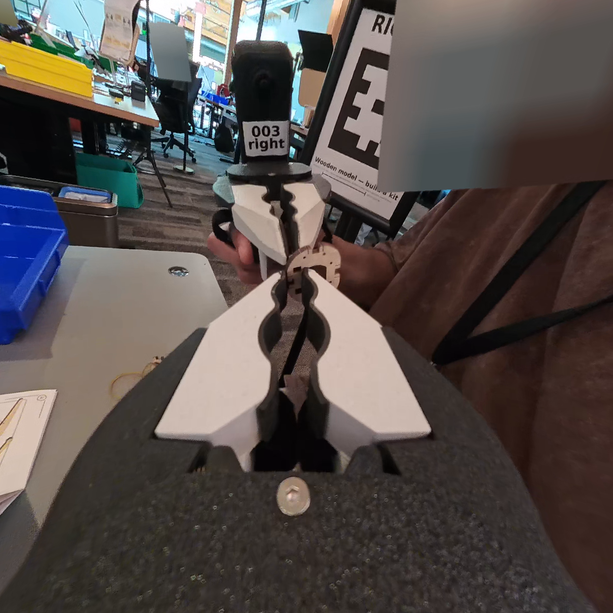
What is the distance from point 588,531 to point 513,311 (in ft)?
0.504

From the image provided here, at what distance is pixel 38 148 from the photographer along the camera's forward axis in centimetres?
125.1

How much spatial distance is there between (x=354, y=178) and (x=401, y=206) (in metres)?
0.104

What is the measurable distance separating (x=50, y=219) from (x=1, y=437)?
315 millimetres

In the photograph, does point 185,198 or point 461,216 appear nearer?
point 461,216

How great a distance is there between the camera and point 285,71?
7.98 inches

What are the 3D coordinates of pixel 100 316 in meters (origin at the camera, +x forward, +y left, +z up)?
(0.364, 0.276, -0.013)

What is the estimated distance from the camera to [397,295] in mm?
356

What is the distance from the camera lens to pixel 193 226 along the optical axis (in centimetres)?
221.0

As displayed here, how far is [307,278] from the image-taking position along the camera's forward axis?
124 millimetres

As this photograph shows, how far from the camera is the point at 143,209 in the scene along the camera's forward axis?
2.159 m

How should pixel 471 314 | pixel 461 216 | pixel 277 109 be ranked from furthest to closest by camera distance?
1. pixel 461 216
2. pixel 471 314
3. pixel 277 109

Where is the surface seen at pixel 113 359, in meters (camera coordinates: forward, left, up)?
(0.320, 0.225, -0.061)

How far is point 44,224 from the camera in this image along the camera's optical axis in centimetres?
39.6

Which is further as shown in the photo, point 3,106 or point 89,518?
point 3,106

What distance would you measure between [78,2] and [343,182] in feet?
19.112

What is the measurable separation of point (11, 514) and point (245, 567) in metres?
0.277

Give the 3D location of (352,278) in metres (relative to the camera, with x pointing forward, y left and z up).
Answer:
(0.393, -0.064, 0.040)

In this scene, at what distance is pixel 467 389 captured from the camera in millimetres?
268

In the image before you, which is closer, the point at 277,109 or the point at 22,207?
the point at 277,109

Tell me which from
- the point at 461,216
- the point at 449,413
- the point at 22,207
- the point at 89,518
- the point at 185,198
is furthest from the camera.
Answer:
the point at 185,198

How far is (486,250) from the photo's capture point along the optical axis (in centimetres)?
28.6

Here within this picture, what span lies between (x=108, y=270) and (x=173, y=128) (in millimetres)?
4110
